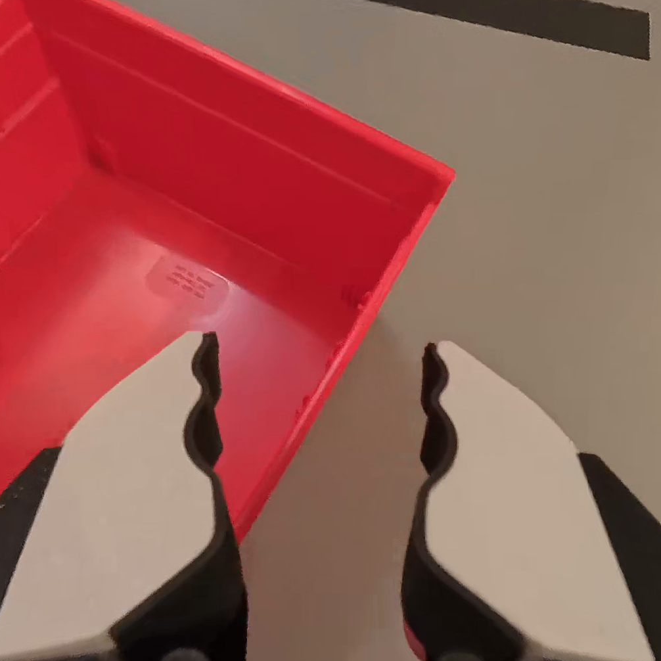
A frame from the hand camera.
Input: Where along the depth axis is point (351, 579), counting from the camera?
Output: 0.231m
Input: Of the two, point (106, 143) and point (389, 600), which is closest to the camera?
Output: Point (389, 600)
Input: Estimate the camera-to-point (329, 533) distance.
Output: 0.239m
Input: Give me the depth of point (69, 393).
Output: 0.256m
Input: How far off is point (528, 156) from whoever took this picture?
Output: 0.344m
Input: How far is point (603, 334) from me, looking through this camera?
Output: 0.293m
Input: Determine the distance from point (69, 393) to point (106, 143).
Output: 0.135m
